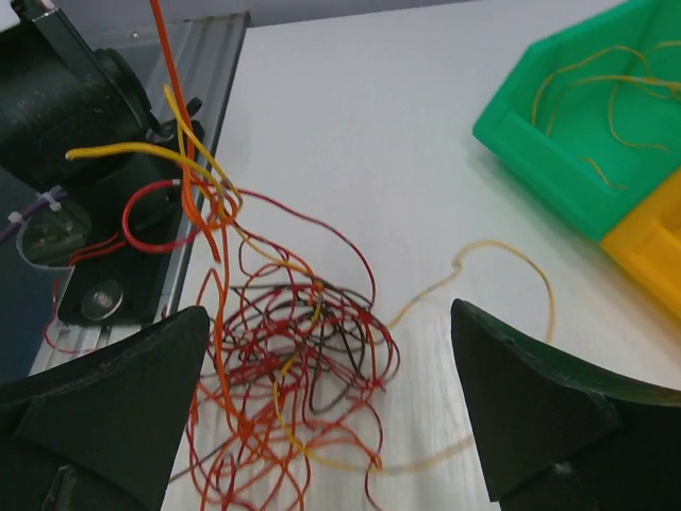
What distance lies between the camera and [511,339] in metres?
0.10

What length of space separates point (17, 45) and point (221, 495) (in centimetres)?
25.5

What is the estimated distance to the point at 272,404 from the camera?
0.25 metres

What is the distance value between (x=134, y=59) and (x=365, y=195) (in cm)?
34.2

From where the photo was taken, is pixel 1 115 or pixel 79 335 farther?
pixel 79 335

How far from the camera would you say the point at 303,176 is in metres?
0.34

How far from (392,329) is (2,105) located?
0.798 ft

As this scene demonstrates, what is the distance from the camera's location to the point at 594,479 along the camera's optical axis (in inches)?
2.57

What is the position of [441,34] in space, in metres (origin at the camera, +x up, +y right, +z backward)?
(0.228, 0.100, -0.425)

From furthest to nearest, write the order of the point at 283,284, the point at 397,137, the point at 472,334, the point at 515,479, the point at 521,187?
1. the point at 397,137
2. the point at 521,187
3. the point at 283,284
4. the point at 472,334
5. the point at 515,479

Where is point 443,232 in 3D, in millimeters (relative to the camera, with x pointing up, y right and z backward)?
(18, 71, -297)

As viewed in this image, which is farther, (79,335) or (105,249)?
(105,249)

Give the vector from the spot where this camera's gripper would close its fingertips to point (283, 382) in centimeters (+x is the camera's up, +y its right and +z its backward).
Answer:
(-5.5, -3.0, -10.2)

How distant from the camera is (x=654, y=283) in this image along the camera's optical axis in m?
0.23

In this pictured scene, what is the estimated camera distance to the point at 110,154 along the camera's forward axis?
0.26 metres

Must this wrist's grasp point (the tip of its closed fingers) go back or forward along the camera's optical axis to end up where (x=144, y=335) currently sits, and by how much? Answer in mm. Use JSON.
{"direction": "back", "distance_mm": 39}

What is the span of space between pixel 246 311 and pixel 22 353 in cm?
16.0

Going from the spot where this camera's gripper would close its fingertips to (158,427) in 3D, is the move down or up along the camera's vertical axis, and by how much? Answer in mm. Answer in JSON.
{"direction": "down", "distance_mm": 25}

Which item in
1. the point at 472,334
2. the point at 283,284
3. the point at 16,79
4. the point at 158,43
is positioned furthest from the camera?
the point at 158,43

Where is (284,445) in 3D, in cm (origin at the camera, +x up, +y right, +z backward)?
(-10.4, -3.2, -23.4)

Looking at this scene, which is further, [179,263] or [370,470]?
[179,263]

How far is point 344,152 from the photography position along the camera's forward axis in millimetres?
352

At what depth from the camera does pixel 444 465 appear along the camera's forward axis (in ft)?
0.72

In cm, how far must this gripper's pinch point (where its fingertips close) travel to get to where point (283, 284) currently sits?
14.3

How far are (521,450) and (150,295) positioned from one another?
26.5 cm

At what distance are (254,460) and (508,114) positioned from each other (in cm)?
27.3

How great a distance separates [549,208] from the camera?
29.6cm
